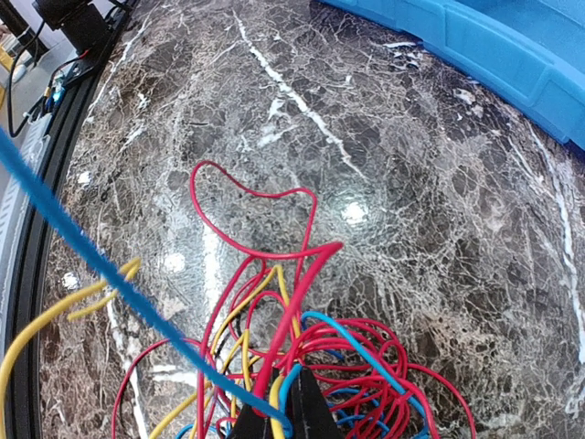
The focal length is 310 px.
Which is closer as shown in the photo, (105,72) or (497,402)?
(497,402)

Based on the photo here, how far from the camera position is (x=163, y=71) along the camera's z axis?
0.272m

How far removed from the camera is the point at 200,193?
0.616 feet

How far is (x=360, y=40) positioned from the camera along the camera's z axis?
22.1cm

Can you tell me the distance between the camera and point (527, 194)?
0.445 feet

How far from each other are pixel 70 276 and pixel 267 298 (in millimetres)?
150

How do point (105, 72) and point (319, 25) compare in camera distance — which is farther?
point (105, 72)

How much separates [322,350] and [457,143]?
13.6 centimetres

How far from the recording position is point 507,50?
0.406 feet

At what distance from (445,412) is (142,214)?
0.670 ft

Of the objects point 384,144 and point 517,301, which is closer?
point 517,301

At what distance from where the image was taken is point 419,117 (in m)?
0.174

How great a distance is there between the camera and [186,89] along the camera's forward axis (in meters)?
0.244

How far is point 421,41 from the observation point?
207mm

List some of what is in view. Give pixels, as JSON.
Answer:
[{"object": "taut blue cable", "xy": [91, 251]}, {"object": "cables", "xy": [366, 357]}]

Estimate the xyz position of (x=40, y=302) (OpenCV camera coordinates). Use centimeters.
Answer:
(-18.7, 6.3, 18.5)

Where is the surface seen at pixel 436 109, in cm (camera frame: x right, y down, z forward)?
(9.6, -7.0, 17.4)

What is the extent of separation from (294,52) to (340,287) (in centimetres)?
19.1
